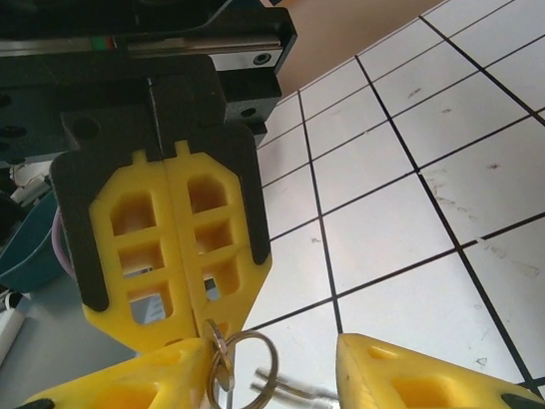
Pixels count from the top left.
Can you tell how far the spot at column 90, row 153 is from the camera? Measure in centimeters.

about 9.2 cm

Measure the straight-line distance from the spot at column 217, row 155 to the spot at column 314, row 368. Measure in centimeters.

about 22.6 cm

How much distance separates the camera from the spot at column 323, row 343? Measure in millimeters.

about 293 mm

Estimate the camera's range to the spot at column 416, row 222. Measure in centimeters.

about 32.1 cm

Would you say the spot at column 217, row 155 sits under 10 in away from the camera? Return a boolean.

true

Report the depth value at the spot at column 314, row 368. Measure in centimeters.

about 28.3 cm

